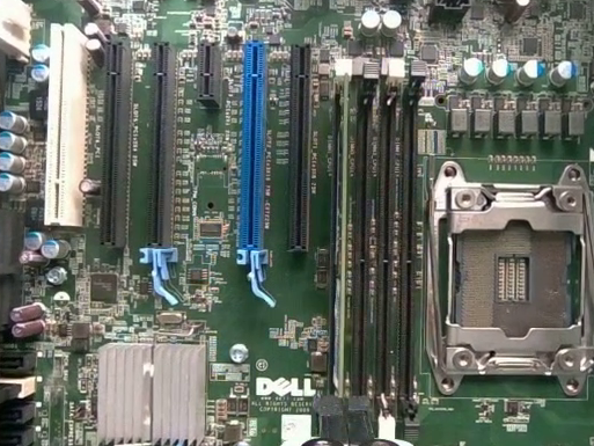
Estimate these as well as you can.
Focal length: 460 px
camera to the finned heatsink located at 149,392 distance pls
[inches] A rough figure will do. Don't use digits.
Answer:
Eight inches
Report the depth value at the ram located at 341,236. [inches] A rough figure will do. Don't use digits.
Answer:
Eight inches
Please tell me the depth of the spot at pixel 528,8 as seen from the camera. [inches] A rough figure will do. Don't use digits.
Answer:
Eight inches
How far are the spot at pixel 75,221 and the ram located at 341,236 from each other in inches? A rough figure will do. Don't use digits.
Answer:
Five inches
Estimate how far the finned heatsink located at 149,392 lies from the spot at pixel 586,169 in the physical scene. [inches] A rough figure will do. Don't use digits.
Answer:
Nine inches
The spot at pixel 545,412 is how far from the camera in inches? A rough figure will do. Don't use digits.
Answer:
Eight inches
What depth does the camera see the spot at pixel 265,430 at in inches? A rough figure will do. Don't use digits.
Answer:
Eight inches
